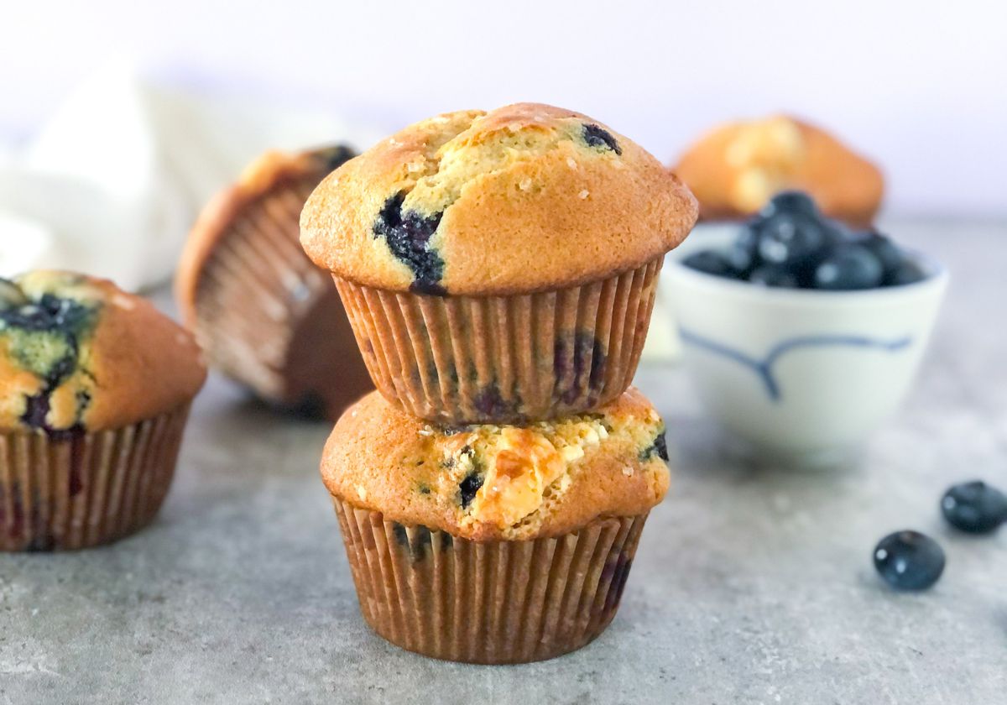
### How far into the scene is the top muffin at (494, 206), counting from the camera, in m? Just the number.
0.368

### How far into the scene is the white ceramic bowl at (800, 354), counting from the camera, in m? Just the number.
0.492

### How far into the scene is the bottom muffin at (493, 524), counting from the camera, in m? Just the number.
0.376

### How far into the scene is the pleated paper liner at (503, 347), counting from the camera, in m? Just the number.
0.375

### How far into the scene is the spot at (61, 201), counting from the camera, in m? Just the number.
0.634

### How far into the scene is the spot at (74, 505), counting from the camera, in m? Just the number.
0.444

